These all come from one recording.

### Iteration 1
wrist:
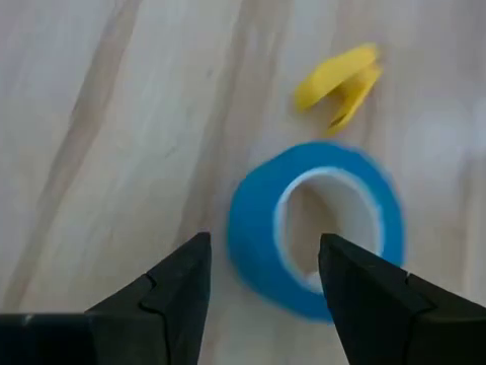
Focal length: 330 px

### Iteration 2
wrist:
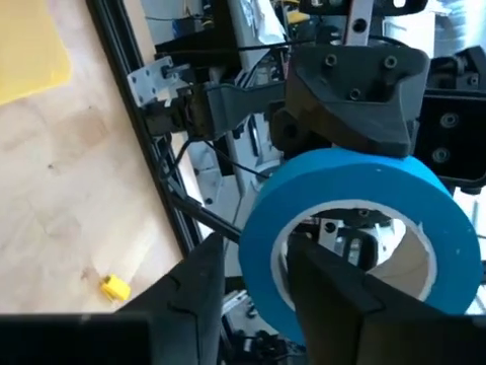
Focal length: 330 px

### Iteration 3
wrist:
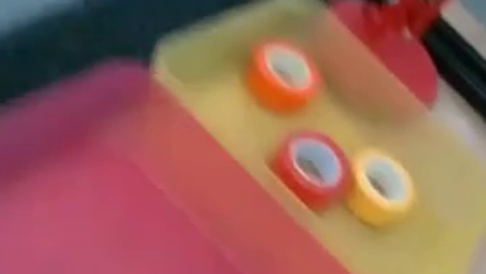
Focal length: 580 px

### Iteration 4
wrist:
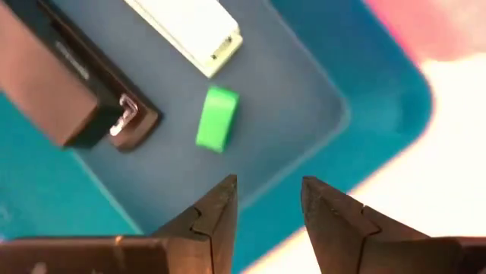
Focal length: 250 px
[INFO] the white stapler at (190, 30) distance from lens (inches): 5.0
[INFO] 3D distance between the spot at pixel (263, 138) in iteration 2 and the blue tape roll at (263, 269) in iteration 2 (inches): 42.7
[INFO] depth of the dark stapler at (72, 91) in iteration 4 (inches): 4.4
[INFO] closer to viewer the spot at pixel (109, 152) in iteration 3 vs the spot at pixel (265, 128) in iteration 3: spot at pixel (109, 152) in iteration 3
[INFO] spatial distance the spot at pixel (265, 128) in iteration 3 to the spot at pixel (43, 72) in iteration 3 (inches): 6.5
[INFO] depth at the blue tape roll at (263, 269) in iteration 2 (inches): 4.3
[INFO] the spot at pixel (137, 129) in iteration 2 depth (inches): 20.4
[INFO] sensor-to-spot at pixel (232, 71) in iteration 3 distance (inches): 19.7
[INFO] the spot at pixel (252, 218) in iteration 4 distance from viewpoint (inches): 6.4
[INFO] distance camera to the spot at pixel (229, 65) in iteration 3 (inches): 19.5
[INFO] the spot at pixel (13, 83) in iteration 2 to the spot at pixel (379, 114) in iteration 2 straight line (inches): 11.7
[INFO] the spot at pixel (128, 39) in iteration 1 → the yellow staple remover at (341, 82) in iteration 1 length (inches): 3.4
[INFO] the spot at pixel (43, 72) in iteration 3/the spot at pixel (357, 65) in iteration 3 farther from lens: spot at pixel (357, 65) in iteration 3
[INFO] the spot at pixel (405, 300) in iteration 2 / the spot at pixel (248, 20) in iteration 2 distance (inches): 31.9
